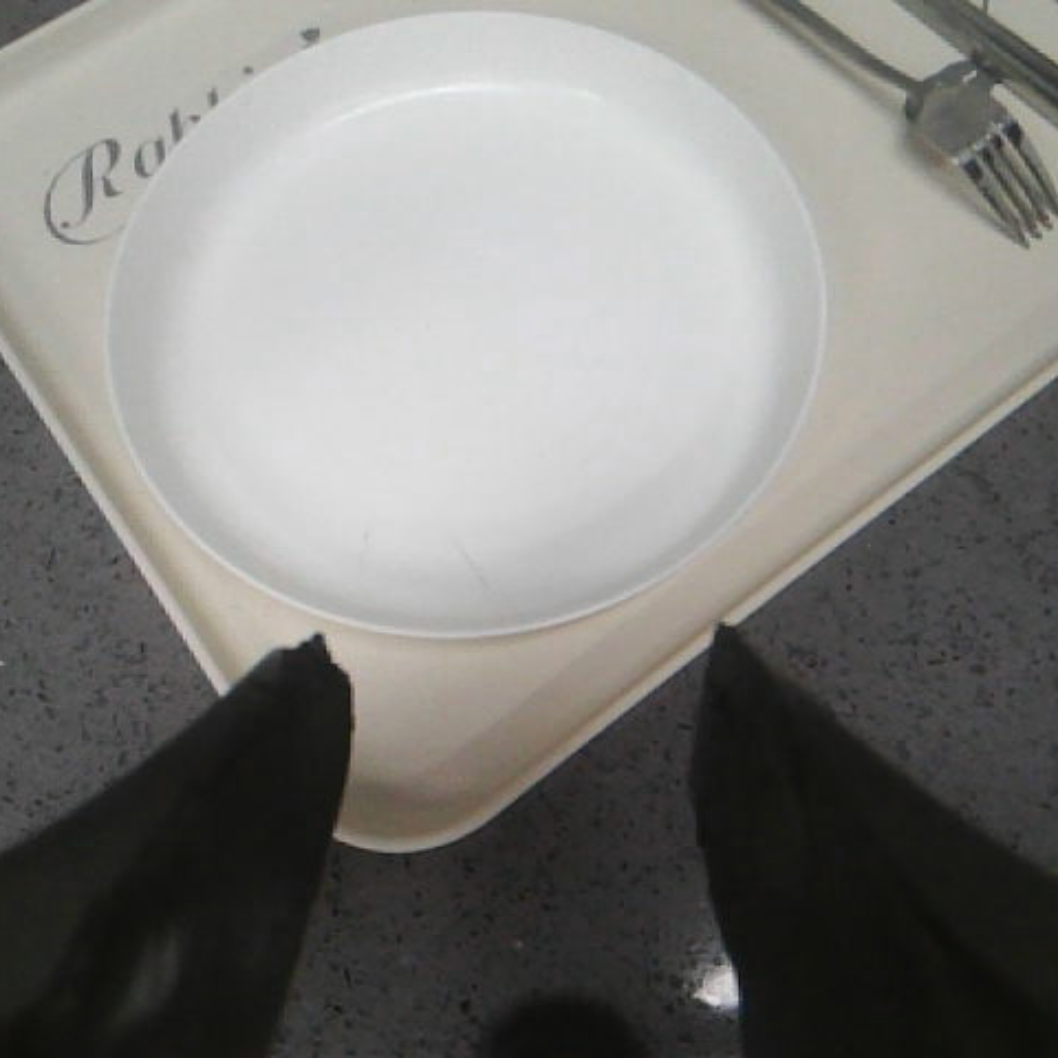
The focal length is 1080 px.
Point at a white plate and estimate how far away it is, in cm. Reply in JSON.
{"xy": [466, 325], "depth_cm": 29.6}
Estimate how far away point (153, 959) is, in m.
0.076
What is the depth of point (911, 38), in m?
0.327
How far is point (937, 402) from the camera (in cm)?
28.1
